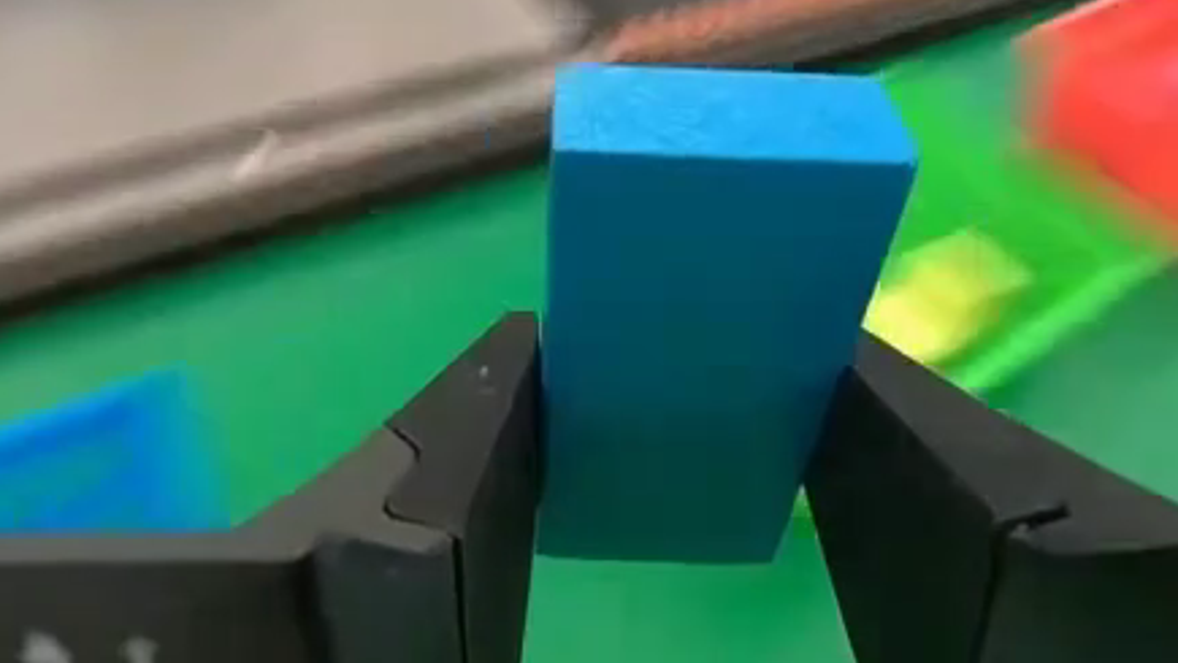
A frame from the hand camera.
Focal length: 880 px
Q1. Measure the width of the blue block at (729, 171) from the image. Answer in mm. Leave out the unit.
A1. 29

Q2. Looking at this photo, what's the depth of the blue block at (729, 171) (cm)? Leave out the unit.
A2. 7.2

